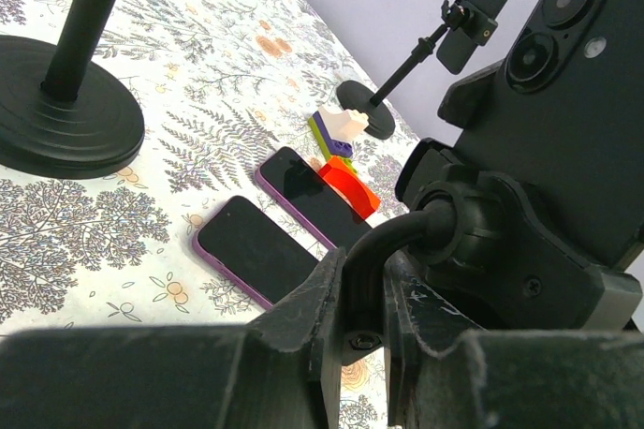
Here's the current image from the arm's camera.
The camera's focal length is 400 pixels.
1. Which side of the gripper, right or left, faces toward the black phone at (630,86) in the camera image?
right
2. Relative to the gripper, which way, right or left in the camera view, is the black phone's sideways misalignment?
right
